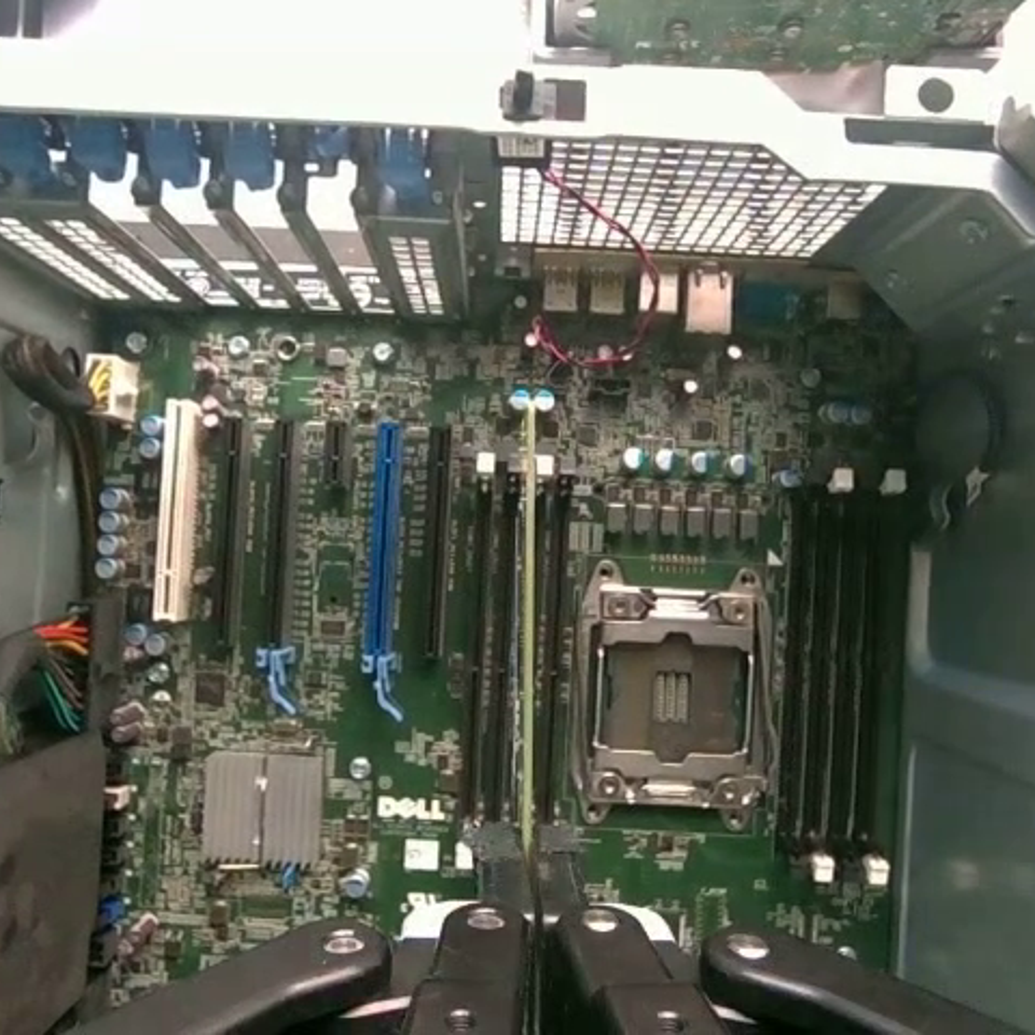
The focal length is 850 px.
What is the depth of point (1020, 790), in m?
0.261
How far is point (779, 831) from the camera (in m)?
0.331
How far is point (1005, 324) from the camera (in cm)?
26.6
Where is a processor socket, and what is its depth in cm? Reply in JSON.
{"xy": [669, 723], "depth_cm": 33.3}
